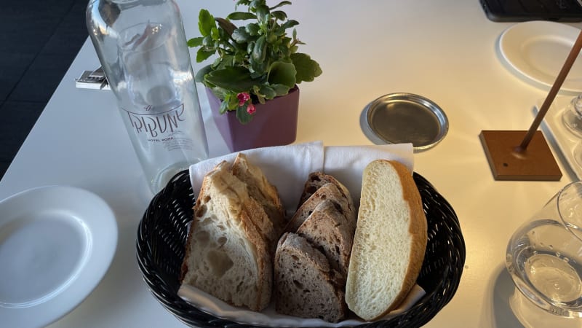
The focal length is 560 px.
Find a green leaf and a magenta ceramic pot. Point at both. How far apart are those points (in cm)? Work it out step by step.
Green leaf: pixel (231, 79), depth ≈ 52.6 cm
Magenta ceramic pot: pixel (261, 125), depth ≈ 58.8 cm
Gap in the image plane ≈ 4.6 cm
Depth gap = 58.8 − 52.6 = 6.2 cm
Total distance = √(gap in the image plane² + depth gap²) = √(4.6² + 6.2²) = 7.7 cm
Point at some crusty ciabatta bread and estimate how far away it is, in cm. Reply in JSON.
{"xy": [385, 241], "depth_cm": 48.9}
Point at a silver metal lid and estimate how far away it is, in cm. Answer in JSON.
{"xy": [404, 121], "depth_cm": 66.6}
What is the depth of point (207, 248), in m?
0.518
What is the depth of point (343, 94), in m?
0.704
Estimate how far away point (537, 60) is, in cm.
74.9
